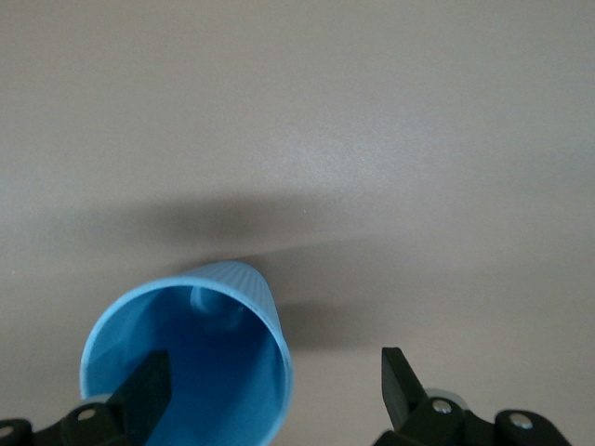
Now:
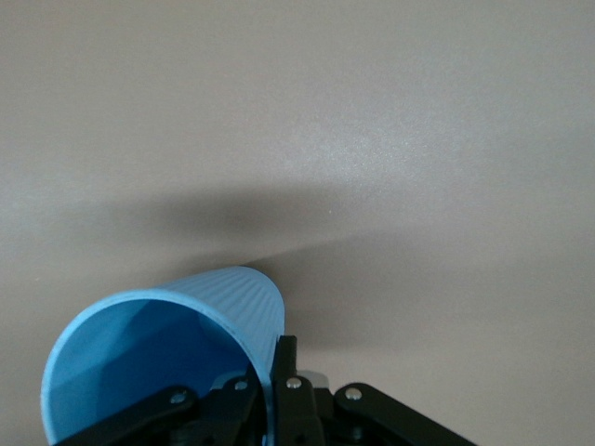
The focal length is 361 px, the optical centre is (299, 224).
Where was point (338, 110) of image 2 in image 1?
[315, 115]
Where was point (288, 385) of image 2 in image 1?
on the gripper
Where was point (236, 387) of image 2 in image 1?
on the gripper
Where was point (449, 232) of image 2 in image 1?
[418, 230]
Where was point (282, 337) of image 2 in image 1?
on the gripper
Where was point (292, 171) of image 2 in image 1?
[271, 172]
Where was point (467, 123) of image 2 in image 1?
[433, 128]
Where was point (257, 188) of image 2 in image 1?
[237, 188]
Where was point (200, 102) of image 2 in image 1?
[184, 106]
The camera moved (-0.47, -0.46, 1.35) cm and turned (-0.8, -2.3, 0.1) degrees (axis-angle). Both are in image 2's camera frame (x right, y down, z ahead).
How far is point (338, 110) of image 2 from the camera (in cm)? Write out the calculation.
Match in image 1: (315, 115)
Lens distortion: small
Without the rotation = (315, 115) rotated by (0.8, 2.3, -0.1) degrees = (329, 109)
Disparity in x = 329 - 338 = -9 px, too small to triangulate
Estimated depth ≈ 22.3 cm
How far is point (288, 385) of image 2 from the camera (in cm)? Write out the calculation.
Match in image 1: it moves with the camera, so can't triangulate
Estimated depth ≈ 11.7 cm
